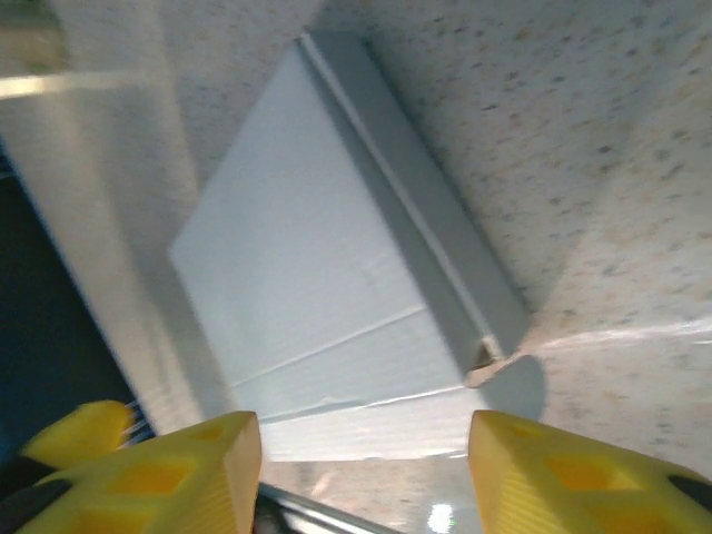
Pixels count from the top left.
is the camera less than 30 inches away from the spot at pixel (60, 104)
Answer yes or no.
yes

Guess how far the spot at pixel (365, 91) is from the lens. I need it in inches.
about 6.0 inches

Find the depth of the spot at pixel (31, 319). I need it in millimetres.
about 682 millimetres

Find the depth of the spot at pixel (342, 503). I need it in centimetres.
about 33.9 centimetres

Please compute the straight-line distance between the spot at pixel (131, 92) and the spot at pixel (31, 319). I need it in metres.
about 0.553 metres

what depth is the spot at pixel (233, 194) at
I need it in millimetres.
about 202 millimetres

